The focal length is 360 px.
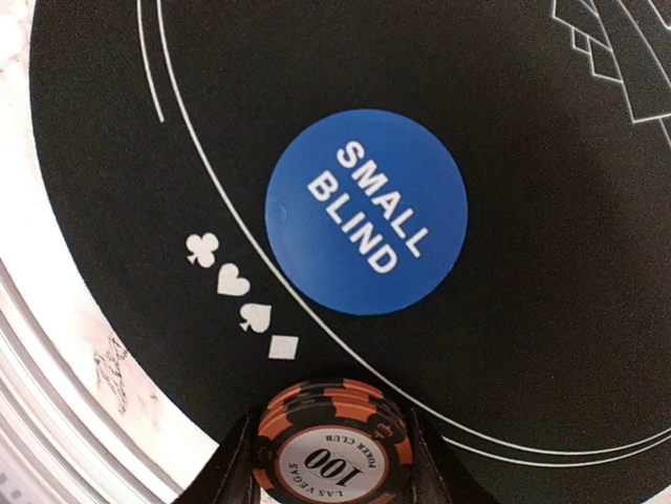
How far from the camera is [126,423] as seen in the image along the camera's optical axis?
9.8 cm

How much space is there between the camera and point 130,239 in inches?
3.45

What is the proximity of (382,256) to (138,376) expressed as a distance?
0.080 meters

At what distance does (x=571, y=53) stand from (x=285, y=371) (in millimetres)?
125

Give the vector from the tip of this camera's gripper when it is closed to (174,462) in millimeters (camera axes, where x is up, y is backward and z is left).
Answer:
(-19, -6, 52)

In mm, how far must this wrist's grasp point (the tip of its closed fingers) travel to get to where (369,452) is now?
21

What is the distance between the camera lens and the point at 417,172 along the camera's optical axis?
8.2 cm

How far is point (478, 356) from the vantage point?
91 millimetres

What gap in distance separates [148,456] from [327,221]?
10.0 centimetres

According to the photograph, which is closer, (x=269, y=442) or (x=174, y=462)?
(x=269, y=442)

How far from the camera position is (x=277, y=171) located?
0.269 feet

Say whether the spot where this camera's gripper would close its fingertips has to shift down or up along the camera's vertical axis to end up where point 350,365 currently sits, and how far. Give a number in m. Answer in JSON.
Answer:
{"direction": "up", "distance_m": 0.021}

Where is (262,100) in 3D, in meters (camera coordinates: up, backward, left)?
(0.037, -0.083, 0.016)

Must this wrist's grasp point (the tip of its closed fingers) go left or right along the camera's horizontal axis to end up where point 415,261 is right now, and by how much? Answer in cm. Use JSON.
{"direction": "right", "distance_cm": 2.0}

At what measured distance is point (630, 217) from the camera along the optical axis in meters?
0.086

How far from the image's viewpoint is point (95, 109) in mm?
83

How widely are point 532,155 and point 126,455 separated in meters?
0.161

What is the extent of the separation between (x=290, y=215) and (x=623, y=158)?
0.336 feet

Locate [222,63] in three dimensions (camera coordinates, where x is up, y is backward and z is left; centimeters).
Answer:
(4.8, -8.2, 2.7)

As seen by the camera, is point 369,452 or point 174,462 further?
point 174,462

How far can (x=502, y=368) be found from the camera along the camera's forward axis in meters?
0.092

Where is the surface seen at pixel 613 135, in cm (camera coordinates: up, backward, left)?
(3.5, -8.3, -8.8)

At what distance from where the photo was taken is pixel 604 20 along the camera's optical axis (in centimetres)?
7.8

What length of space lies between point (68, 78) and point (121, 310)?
72mm
